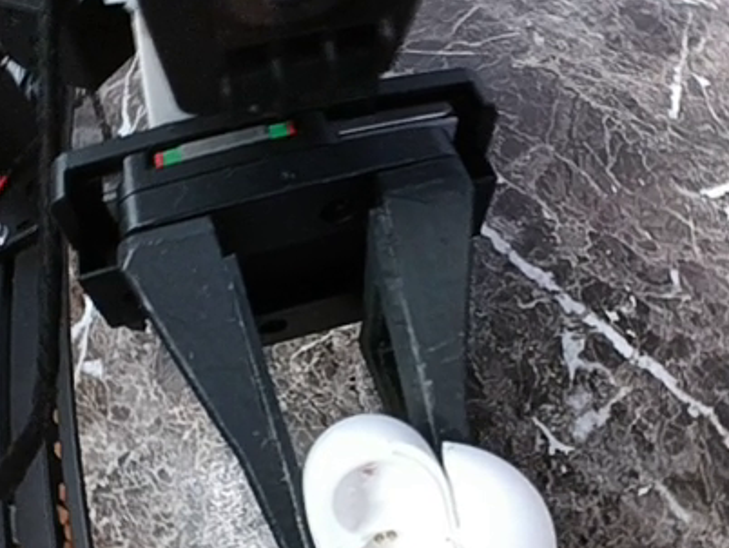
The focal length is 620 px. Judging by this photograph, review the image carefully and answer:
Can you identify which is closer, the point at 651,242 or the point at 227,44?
the point at 227,44

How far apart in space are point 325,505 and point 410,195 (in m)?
0.06

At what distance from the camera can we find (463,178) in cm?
12.3

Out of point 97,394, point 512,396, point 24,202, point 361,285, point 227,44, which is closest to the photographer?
point 227,44

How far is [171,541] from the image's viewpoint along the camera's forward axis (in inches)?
8.30

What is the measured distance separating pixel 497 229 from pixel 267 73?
19.4cm

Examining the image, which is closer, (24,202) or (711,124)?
(711,124)

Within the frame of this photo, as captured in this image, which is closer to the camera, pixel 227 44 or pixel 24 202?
pixel 227 44

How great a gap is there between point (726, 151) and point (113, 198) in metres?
0.27

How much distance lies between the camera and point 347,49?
8.3 cm

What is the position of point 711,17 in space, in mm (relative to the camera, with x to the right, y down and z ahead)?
(217, -170, 333)

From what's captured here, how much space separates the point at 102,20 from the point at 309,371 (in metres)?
0.15

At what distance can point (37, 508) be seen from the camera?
0.23m

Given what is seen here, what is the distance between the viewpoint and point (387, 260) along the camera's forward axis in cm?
11.8

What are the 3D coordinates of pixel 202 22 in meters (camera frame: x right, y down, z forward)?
(-0.019, -0.030, 0.068)

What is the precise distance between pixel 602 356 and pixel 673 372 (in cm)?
2.8

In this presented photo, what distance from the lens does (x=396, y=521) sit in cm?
9.3

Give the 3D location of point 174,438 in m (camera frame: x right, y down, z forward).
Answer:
(-0.077, 0.065, 0.237)

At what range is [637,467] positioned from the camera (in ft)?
0.62

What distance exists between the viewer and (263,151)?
0.12 meters

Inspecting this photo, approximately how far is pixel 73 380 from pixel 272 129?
0.651 feet

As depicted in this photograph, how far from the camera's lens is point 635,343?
0.22 m

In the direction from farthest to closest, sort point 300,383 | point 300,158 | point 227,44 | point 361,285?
1. point 300,383
2. point 361,285
3. point 300,158
4. point 227,44
